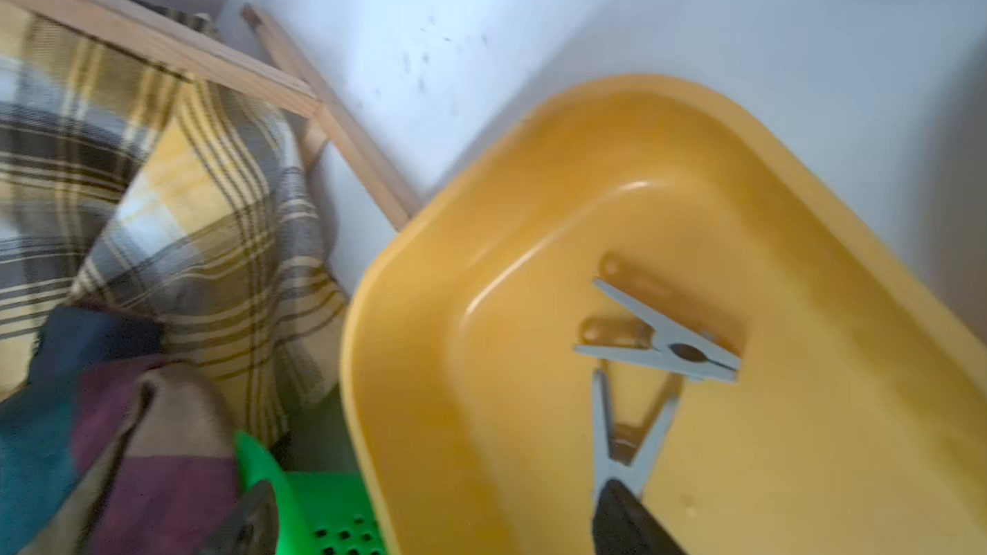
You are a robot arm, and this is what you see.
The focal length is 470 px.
- Measure how far the yellow tray seen at (364,331) is from the gripper's fingertips.
- 103 millimetres
